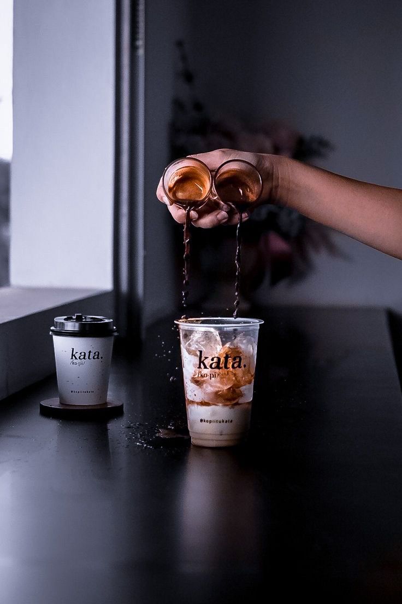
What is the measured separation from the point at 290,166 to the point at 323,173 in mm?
61

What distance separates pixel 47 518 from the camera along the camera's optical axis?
660 mm

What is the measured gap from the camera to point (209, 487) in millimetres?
759

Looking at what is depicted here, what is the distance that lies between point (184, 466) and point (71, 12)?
1539mm

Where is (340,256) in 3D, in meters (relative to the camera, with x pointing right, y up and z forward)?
(0.51, 0.17, 2.69)

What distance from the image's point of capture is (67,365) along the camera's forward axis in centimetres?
108

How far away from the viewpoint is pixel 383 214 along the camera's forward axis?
1.24 meters

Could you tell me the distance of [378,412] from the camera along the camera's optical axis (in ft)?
3.71

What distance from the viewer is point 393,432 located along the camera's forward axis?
3.28 ft

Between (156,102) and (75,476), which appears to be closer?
(75,476)

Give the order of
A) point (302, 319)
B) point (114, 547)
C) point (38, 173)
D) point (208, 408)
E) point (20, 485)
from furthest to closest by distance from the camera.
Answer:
1. point (302, 319)
2. point (38, 173)
3. point (208, 408)
4. point (20, 485)
5. point (114, 547)

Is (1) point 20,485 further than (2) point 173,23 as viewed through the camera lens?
No

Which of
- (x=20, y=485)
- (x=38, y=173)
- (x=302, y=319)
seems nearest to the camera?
(x=20, y=485)

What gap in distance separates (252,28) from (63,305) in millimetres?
1592

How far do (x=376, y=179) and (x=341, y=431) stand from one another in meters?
1.83

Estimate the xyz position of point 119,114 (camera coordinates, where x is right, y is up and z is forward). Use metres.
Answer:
(-0.23, 0.52, 2.07)

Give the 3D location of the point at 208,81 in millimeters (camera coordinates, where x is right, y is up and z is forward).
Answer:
(29, 808, 2709)

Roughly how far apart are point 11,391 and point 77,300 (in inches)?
18.1

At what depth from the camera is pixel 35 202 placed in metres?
1.98

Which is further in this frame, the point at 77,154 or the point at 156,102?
the point at 156,102

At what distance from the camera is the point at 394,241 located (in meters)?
1.26

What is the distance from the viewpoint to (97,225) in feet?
6.63

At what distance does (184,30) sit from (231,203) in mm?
1888
